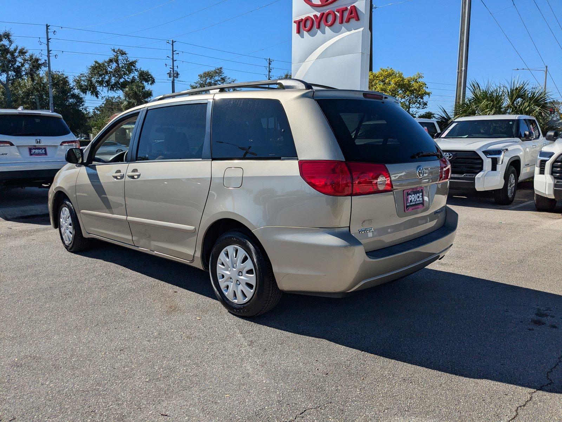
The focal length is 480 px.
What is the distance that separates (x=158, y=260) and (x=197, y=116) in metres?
2.16

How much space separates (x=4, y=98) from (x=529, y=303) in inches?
2135

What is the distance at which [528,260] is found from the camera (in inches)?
217

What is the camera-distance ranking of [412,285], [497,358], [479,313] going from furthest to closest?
[412,285] → [479,313] → [497,358]

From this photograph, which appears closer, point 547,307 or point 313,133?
point 313,133

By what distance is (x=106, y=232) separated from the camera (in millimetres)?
5184

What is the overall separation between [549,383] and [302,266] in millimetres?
1660

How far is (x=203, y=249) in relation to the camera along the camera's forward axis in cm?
405

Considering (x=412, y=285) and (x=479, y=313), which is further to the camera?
(x=412, y=285)

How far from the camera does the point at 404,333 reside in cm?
356

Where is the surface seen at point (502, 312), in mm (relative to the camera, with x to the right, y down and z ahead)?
(1833, 835, 3969)

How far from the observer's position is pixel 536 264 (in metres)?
5.34

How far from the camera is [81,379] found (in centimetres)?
297

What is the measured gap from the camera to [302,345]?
11.2 ft

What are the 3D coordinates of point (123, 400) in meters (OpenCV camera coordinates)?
(-0.90, 1.08, 2.74)

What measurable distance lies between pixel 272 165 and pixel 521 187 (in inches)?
445

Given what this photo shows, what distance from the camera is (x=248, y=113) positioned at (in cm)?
379

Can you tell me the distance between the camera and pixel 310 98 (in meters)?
3.50

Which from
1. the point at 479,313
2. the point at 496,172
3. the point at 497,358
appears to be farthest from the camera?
the point at 496,172

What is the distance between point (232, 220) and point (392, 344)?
4.99 ft

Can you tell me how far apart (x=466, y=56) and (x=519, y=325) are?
53.6ft

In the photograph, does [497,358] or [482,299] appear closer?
[497,358]

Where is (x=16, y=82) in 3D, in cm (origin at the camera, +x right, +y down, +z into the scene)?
(-2690, -1305, 4881)
